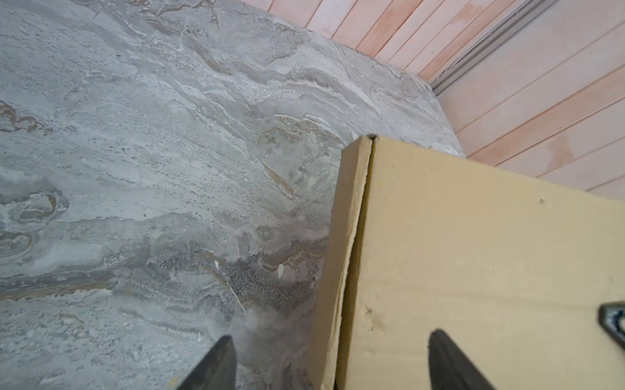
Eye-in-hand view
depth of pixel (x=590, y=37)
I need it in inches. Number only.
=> 23.1
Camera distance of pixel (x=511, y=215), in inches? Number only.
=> 9.0
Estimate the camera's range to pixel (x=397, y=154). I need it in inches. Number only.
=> 8.2
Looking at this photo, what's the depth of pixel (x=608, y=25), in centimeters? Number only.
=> 56.4
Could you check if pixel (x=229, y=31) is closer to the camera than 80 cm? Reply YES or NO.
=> YES
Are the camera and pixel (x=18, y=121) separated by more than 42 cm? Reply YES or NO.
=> NO
